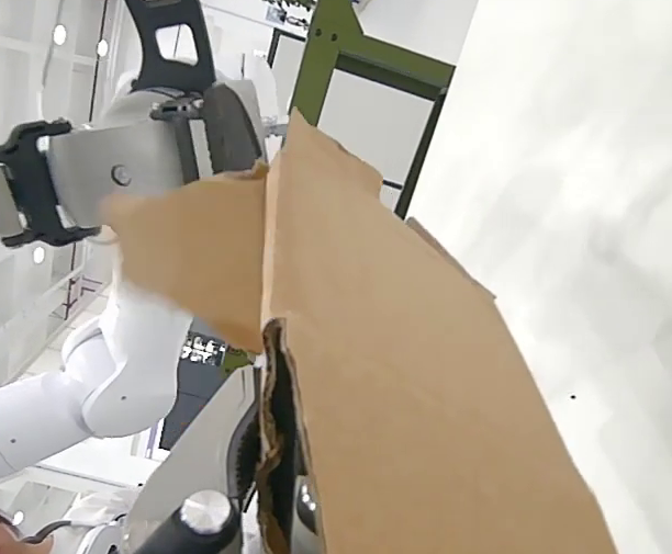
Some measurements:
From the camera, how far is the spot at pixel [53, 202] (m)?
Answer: Maybe 0.215 metres.
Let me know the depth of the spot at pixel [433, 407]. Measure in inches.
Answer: I'd estimate 3.7 inches.
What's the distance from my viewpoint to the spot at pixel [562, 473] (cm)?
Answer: About 9.8 centimetres from the camera.
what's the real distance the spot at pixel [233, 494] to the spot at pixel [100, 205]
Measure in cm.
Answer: They're about 17.2 centimetres apart.
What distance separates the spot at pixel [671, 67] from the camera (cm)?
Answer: It's 28.6 centimetres away.
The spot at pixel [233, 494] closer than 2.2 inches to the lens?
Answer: Nope
